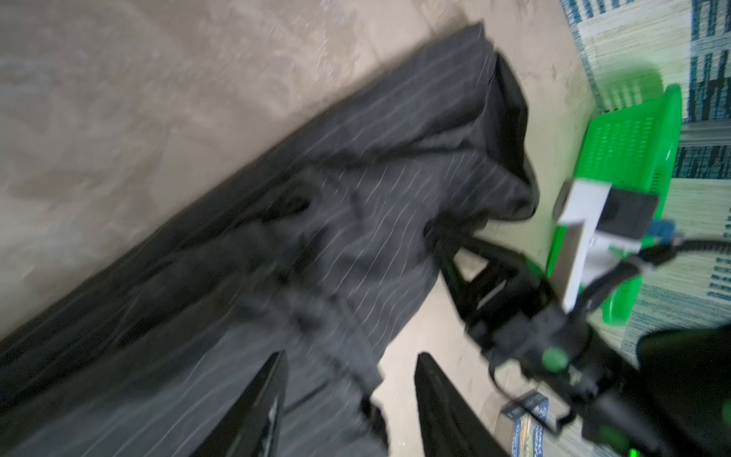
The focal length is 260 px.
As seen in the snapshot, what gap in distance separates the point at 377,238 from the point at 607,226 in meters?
0.153

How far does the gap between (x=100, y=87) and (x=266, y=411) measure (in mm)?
143

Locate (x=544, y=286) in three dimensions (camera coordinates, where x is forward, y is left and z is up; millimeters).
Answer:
(189, -145, -46)

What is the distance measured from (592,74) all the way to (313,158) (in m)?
0.608

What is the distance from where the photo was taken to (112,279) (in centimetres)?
12.3

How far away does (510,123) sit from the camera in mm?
268

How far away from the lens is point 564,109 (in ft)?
1.344

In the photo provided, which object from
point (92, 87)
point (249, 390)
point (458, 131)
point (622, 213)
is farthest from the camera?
point (458, 131)

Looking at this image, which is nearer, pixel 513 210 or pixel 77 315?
pixel 77 315

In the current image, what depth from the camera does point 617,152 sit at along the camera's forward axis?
42.3cm

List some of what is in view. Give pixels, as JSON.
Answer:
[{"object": "shirt", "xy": [316, 221]}]

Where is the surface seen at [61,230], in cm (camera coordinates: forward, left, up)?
(11.3, 12.8, -0.4)

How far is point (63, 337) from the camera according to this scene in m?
0.114

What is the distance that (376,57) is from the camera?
189 millimetres

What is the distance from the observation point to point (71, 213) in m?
0.114

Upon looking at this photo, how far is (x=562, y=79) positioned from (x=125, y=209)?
21.29 inches

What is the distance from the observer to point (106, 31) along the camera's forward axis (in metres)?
0.111

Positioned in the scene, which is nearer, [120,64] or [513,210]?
[120,64]
